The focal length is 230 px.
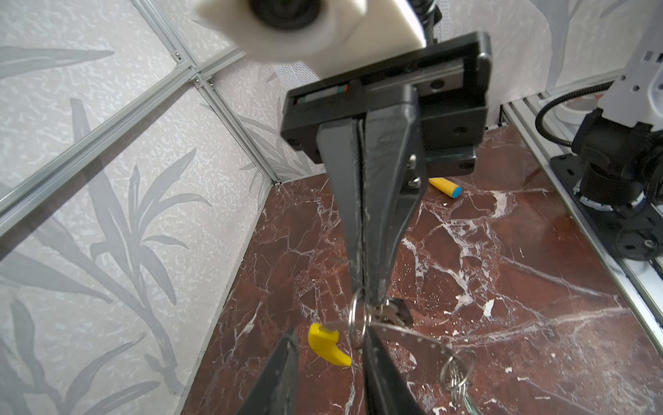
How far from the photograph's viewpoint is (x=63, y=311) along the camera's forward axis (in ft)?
1.195

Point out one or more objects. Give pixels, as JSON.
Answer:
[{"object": "small round steel split ring", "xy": [358, 320]}]

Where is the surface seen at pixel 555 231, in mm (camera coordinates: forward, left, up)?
(375, -365, -37)

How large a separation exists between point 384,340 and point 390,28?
40.1cm

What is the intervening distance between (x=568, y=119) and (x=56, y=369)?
996 millimetres

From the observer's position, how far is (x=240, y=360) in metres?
0.464

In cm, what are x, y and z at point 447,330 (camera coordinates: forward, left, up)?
(35.4, -17.8, -17.6)

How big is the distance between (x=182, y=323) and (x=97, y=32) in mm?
584

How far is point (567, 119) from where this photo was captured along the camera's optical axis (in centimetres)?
48.0

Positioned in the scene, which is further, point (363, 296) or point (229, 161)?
point (229, 161)

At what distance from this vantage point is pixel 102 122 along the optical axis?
17.58 inches

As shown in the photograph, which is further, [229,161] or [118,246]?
[229,161]

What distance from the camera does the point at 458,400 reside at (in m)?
0.300

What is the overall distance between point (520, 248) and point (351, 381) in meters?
0.339

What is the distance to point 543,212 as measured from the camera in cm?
40.0

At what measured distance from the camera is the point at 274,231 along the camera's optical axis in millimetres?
666

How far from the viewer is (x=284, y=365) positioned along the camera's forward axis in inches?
2.84

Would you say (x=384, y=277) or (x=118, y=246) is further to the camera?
(x=118, y=246)
